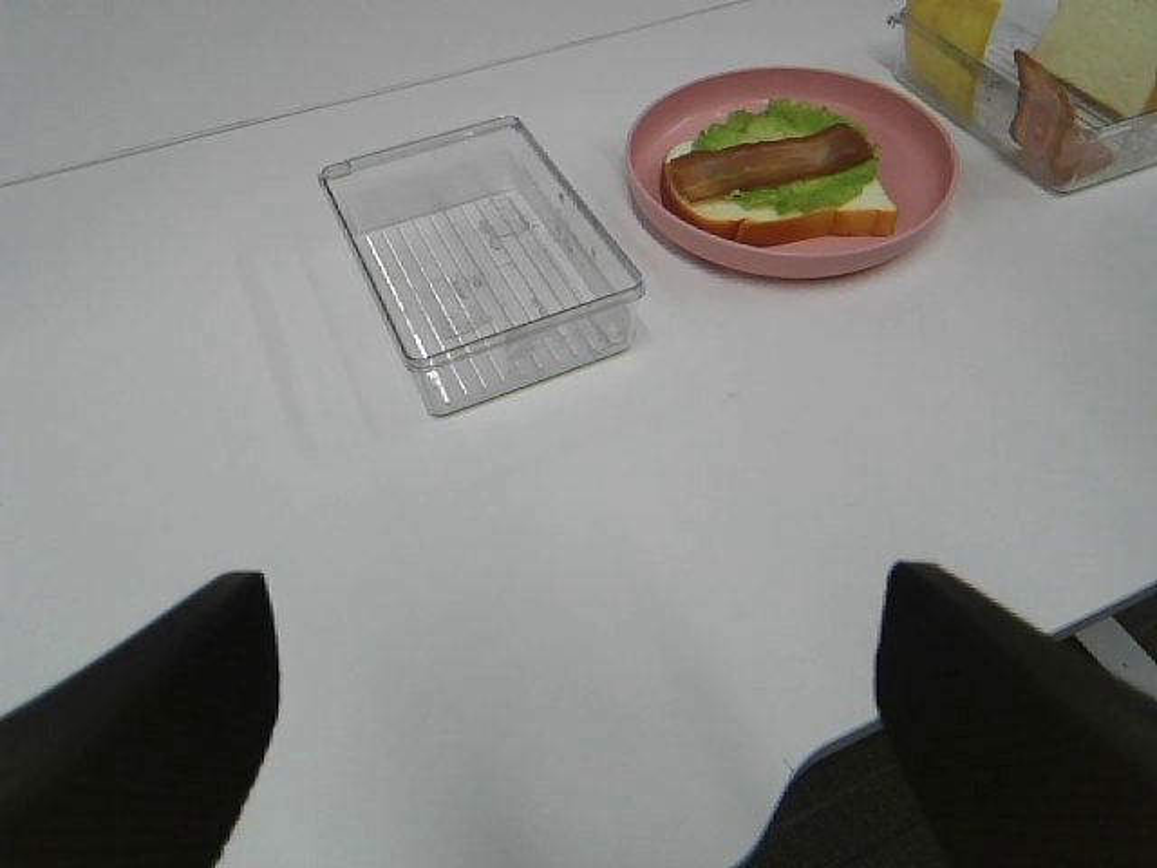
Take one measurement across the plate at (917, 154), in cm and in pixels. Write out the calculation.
True size ~ 20.2 cm
Edge pixels: (630, 172), (957, 172)
Apparent size = 957 - 630 = 327 px
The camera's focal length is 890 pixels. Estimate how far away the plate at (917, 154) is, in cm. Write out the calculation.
Distance from the camera = focal length * true size / apparent size = 890 * 20.2 / 327 = 55.0 cm
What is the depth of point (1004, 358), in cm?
48.8
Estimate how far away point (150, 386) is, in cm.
49.6
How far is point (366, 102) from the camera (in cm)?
69.2
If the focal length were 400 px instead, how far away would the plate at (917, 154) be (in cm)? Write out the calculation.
Distance from the camera = focal length * true size / apparent size = 400 * 20.2 / 327 = 24.7 cm
